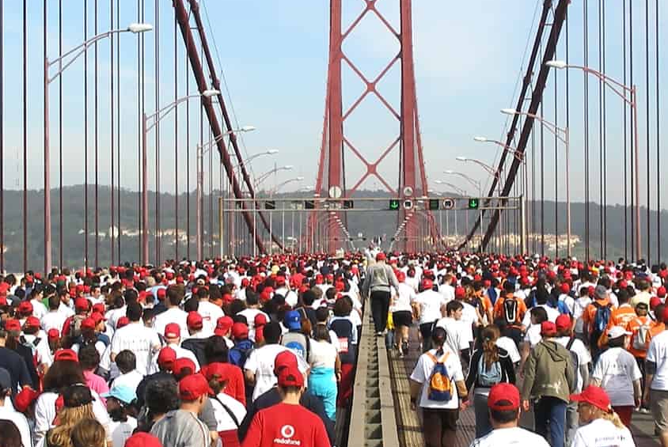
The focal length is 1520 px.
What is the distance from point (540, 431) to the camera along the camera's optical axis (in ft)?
36.0

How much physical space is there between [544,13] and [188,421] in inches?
2521

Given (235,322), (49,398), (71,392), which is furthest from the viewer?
(235,322)

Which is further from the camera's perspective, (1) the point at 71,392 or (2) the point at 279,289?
(2) the point at 279,289

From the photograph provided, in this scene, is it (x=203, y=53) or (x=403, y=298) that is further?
(x=203, y=53)

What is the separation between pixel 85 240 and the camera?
4054 centimetres

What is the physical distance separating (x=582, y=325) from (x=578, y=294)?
2.28 meters

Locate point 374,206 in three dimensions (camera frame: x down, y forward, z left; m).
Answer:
(-0.82, 74.67, -2.01)

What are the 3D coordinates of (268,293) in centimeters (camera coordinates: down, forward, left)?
(80, 1722, 74)

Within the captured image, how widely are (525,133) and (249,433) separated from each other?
230 feet

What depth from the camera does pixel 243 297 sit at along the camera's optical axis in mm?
18097

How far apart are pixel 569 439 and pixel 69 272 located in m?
22.5

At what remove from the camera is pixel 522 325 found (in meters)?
17.4

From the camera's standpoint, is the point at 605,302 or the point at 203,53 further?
the point at 203,53

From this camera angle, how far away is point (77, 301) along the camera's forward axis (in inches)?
606

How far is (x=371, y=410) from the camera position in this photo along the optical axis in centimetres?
1389

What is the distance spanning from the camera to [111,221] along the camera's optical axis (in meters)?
51.6

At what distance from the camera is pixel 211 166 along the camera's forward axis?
3045 inches

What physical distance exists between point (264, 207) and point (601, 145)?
22.8 metres

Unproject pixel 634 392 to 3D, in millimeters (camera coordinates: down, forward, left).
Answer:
(1316, 11841, -2345)

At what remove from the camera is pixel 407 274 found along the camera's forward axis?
91.6 ft

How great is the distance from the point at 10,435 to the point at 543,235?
6249 centimetres

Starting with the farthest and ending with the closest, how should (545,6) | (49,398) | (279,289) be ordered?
(545,6) > (279,289) > (49,398)
